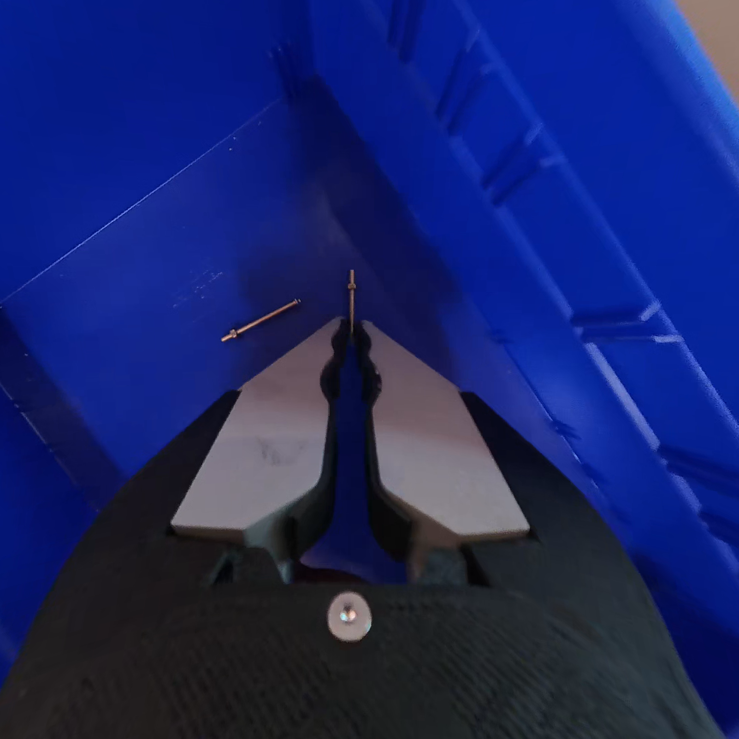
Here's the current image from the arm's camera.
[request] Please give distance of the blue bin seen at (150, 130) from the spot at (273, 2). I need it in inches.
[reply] Roughly 2.2in.
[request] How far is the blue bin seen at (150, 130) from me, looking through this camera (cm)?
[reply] Estimated at 12.1cm.
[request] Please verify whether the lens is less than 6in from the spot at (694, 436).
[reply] yes
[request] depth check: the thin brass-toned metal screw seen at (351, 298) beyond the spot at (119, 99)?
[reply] yes
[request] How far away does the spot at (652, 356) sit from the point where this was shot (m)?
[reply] Depth: 0.093m.
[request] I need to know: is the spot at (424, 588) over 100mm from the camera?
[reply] no
